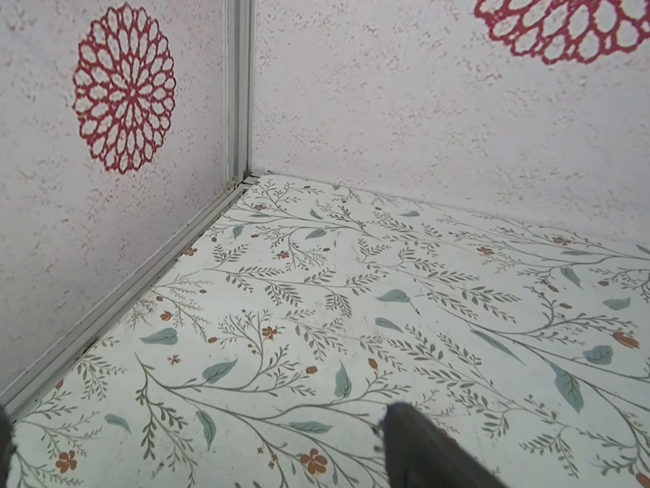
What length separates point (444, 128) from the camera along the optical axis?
582 millimetres

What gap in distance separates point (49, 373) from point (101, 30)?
303 mm

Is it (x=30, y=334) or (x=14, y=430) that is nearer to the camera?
(x=14, y=430)

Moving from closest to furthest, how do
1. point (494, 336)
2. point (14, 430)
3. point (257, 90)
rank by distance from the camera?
point (14, 430), point (494, 336), point (257, 90)

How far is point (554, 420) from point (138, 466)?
0.29 m

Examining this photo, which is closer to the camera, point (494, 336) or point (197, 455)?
point (197, 455)

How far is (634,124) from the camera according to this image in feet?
1.78

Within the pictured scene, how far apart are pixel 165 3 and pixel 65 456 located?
0.43 metres

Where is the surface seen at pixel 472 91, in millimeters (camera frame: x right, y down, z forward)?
(174, -183, 553)

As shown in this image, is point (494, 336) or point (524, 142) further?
point (524, 142)

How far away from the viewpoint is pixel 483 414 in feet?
1.09

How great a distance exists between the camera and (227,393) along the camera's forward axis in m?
0.30

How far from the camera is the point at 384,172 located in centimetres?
62.8

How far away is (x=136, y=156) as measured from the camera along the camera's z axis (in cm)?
41.1

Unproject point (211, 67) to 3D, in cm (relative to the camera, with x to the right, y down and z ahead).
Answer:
(-16.3, -24.2, 52.6)

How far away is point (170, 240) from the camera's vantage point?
20.78 inches

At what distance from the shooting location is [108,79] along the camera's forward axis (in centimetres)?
33.8

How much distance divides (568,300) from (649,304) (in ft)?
0.21

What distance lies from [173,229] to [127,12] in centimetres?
28.1

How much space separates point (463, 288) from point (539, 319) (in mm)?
60

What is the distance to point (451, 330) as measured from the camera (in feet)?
1.30

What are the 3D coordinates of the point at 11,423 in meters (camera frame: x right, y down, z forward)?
(-0.224, 0.126, 0.241)

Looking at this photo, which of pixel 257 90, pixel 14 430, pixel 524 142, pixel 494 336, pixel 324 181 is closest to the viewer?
pixel 14 430
